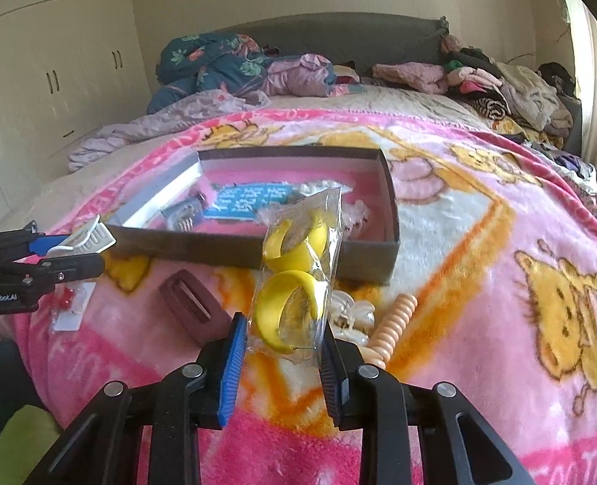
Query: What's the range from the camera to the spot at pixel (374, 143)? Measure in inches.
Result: 19.0
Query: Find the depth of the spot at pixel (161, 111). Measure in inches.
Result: 39.0
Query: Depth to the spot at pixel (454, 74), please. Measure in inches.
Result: 45.5
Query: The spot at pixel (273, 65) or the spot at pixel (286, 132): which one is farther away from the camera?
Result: spot at pixel (273, 65)
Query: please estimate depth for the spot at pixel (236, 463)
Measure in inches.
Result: 4.5
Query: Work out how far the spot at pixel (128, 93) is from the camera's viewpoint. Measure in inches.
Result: 78.9
